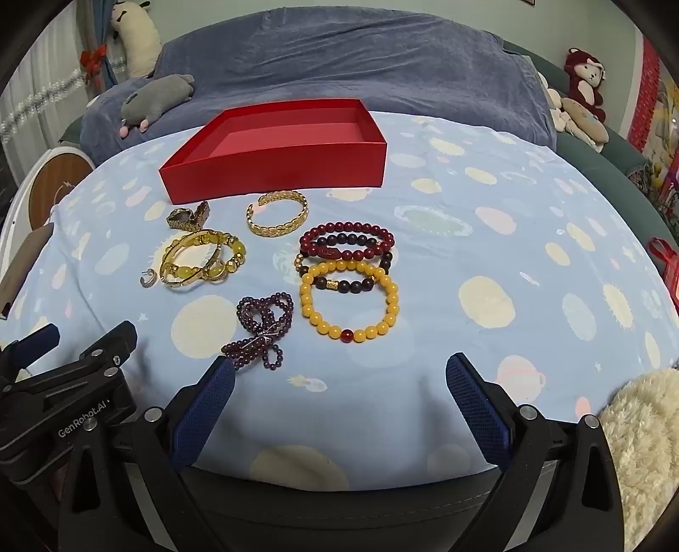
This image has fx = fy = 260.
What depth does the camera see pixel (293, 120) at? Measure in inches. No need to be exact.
15
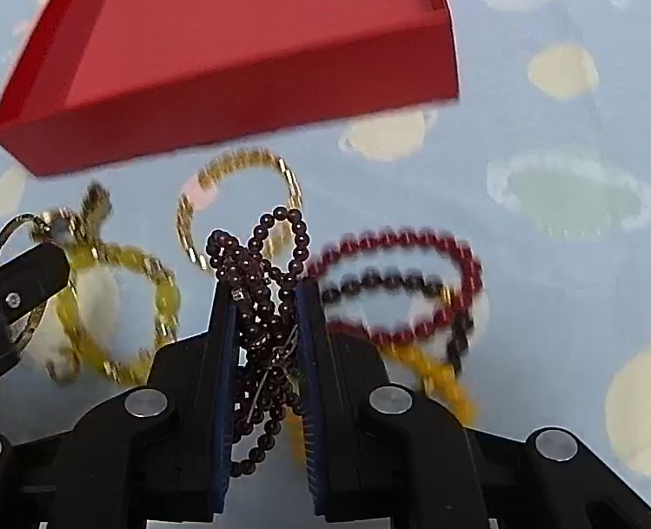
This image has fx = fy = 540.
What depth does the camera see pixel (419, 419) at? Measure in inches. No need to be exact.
3
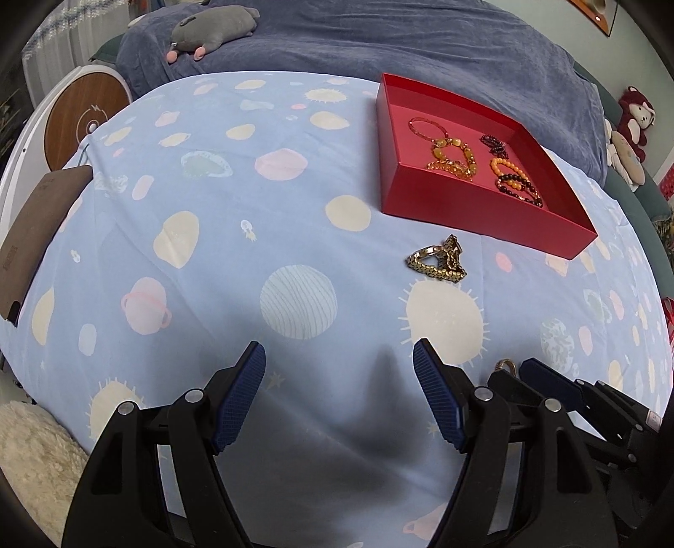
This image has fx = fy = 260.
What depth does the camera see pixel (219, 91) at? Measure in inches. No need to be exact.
12
